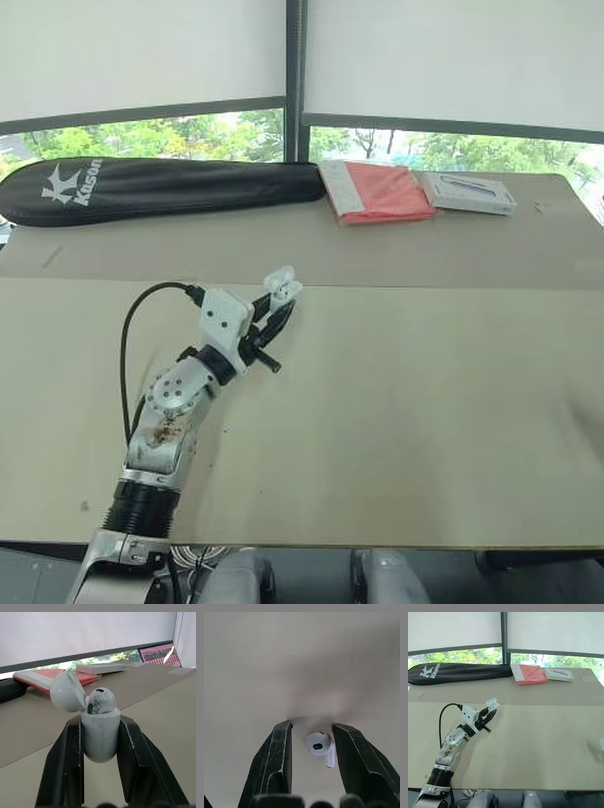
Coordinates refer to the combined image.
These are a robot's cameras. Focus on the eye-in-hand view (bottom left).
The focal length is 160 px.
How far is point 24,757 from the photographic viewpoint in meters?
0.213

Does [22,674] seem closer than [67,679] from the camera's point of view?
No

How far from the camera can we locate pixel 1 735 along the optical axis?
260mm

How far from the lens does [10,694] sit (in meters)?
0.390

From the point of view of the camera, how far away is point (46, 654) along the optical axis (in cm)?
72.0

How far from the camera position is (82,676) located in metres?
0.493

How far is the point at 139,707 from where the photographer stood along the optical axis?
339 mm

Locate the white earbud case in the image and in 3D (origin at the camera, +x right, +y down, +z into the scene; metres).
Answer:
[100,731], at (0.001, 0.010, 0.077)

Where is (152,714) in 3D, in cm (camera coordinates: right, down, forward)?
(10.1, 0.9, 30.9)

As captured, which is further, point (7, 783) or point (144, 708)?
point (144, 708)

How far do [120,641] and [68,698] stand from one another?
3.185 feet

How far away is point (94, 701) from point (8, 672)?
2.226 ft

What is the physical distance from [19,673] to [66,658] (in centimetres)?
36.7

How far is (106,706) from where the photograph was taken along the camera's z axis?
79mm

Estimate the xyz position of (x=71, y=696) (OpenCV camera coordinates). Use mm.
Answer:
(-13, -6, 76)

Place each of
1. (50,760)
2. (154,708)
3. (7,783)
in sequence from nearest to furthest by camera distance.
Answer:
(50,760) → (7,783) → (154,708)

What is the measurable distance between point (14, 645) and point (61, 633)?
0.759 ft

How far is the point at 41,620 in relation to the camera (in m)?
0.686
